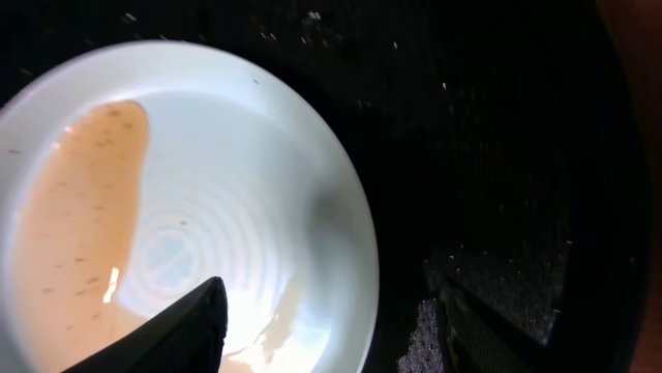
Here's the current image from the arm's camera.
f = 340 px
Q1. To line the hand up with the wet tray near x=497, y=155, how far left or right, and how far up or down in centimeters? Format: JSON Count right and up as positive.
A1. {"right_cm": 7.1, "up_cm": 2.3}

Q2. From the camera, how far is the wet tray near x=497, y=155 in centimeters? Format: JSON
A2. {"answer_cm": 14.2}

